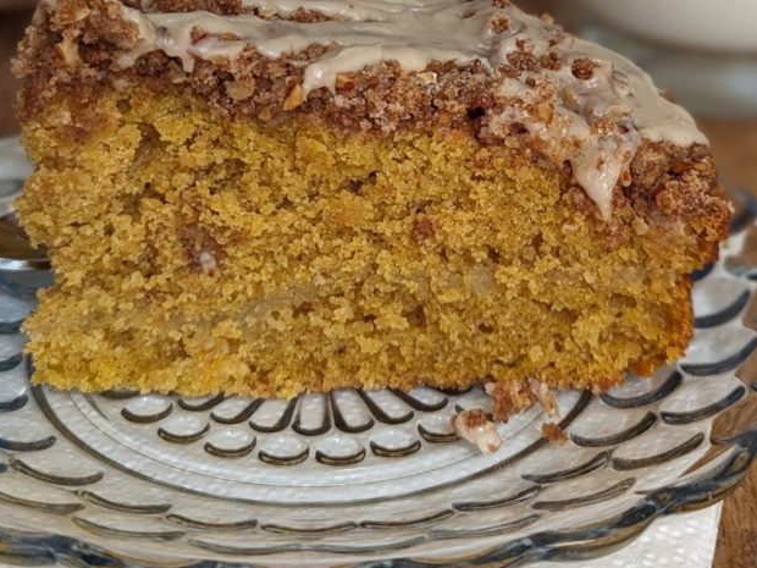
- Please tell me the depth of the slice of cake at [351, 188] as seen from the camera. I need it in mm.
- roughly 346 millimeters
- Depth to point [137, 148], please. I need it in mm.
- roughly 344 millimeters
- does point [364, 150] exceed 200 millimeters in distance from the camera
Answer yes or no.
- yes
- the depth at point [552, 64], in mm?
- roughly 344 millimeters
- Tell me how far into the scene point [674, 373] sits, measured from the camera. I need it in mm.
- roughly 342 millimeters
- Checking: how far is the slice of cake at [351, 188] from point [552, 64], in mm?
- roughly 38 millimeters
